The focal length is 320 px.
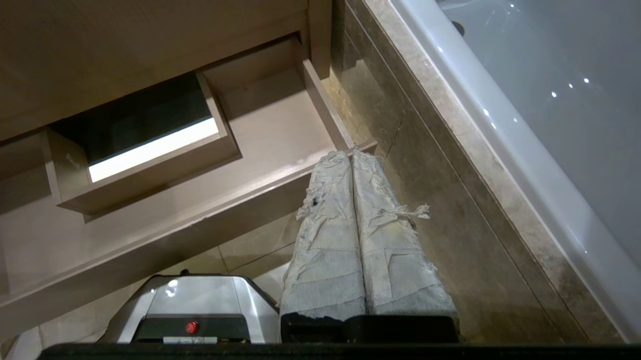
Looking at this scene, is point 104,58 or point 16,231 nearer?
point 104,58

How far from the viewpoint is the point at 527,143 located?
18.93 inches

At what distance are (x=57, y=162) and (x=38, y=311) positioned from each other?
0.333 m

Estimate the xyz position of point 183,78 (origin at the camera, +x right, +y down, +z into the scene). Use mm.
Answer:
(-421, -317, 962)

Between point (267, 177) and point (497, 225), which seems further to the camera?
point (267, 177)

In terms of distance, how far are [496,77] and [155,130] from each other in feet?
3.315

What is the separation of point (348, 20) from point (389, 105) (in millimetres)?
223

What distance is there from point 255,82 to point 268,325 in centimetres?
65.4

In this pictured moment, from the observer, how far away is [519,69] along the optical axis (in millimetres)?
938

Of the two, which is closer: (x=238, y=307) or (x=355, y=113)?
(x=238, y=307)

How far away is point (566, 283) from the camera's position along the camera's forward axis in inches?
17.65

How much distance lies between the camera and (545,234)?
46.3 centimetres

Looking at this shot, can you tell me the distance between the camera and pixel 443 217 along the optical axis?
0.683m

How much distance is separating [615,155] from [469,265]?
1.840ft

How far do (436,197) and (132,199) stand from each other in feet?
2.446

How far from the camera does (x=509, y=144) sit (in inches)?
18.91

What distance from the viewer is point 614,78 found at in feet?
2.782

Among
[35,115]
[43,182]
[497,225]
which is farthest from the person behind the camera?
[43,182]

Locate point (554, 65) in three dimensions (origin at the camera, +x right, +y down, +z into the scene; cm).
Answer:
(68.7, -34.5, 92.7)

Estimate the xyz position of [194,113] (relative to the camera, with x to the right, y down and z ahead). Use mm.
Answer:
(-379, -205, 941)

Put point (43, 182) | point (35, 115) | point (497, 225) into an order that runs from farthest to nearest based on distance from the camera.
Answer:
point (43, 182)
point (35, 115)
point (497, 225)

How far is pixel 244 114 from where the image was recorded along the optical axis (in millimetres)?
894

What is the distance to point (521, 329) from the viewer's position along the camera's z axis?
57.5 cm
